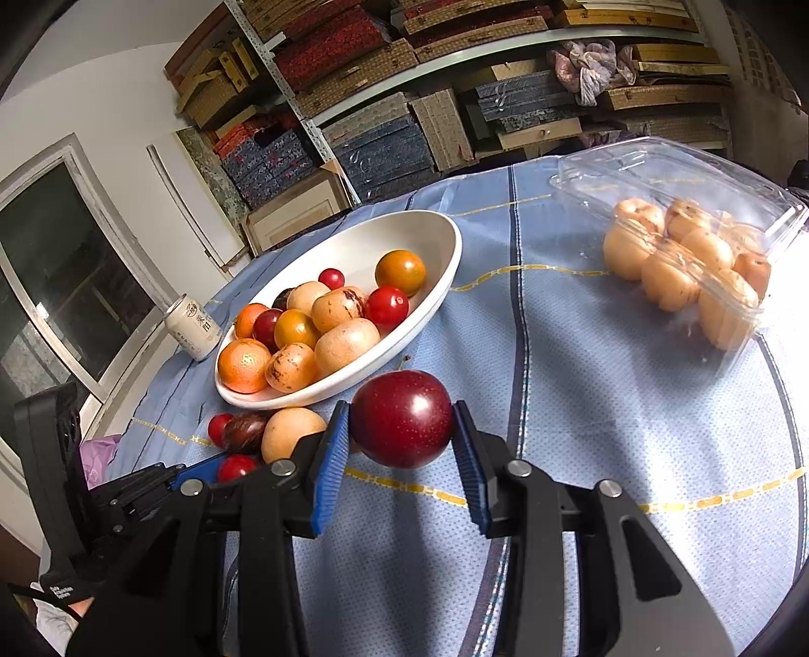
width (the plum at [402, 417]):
3.7 centimetres.
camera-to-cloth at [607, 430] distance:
11.3 centimetres.
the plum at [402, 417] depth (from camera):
10.2 centimetres.
